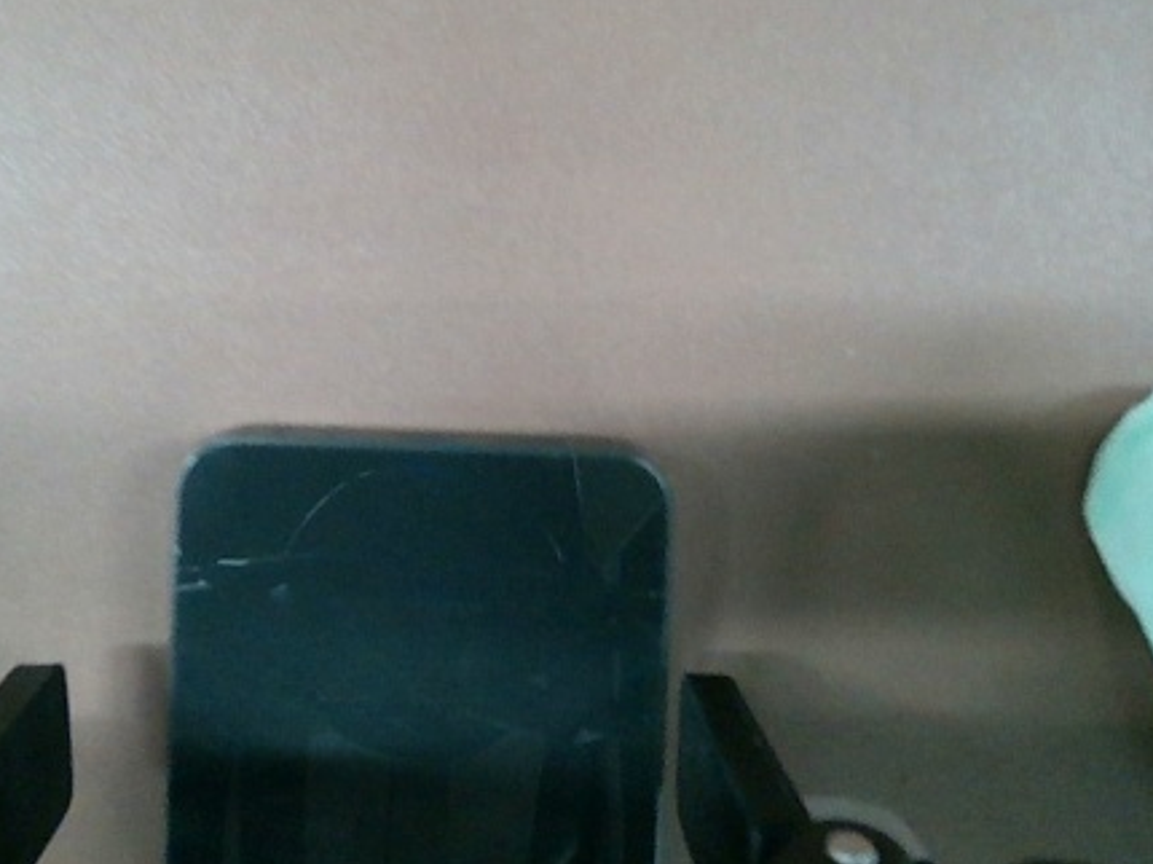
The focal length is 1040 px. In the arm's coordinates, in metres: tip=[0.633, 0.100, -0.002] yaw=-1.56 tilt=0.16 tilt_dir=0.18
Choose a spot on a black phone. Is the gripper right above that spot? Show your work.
Black phone: pixel (425, 586)
Where the gripper would land: (383, 698)
Error right in the picture ≈ 0.007 m
Error up in the picture ≈ 0.020 m
Picture right, in the arm's axes = (cos(yaw), sin(yaw)) = (cos(-1.56), sin(-1.56)) = (0.011, -1.000)
Picture up, in the arm's axes = (-sin(yaw), cos(yaw)) = (1.000, 0.011)
Move = error right × picture right + error up × picture up = 0.007 × (0.011, -1.000) + 0.020 × (1.000, 0.011) = (0.020, -0.007) m
New position = tip + move = (0.633, 0.100) + (0.020, -0.007) = (0.653, 0.093) m
Distance to move = √(0.020² + (-0.007)²) = 0.021 m
Lined up (within 0.02 m)? 0.021 ≥ 0.02, so no
